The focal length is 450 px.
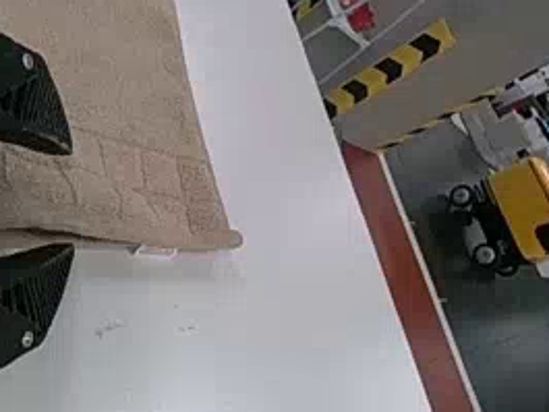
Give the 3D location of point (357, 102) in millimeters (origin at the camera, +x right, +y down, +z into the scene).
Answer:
(415, -530, 2341)

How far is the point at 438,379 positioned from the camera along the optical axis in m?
2.43

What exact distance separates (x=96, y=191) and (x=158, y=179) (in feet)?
0.16

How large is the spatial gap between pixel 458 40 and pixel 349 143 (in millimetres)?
900

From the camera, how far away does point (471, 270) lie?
3.75 m

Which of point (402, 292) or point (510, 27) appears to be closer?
point (510, 27)

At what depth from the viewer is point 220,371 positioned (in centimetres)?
25.7

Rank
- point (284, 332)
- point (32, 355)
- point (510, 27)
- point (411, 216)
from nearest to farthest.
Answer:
point (32, 355) → point (284, 332) → point (510, 27) → point (411, 216)

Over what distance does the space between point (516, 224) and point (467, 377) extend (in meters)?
1.44

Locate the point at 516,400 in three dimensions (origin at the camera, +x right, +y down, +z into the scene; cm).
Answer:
(163.9, 133.0, 326.2)

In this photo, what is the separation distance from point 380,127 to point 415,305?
3.390 feet

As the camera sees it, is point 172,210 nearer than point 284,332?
Yes

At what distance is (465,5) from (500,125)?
16.290 ft

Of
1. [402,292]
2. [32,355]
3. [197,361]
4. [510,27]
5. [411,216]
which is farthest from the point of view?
[411,216]

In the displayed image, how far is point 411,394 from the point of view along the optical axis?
411 mm

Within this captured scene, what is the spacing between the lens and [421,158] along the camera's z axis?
4092mm

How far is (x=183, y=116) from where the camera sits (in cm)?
31.1

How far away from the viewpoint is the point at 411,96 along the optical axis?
2.44m

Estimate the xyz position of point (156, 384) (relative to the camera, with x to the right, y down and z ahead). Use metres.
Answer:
(-0.059, 0.089, 0.221)

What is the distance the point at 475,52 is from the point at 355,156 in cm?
88.2

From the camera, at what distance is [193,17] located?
404 mm

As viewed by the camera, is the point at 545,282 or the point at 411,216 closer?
the point at 411,216

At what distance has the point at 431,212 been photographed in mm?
3631
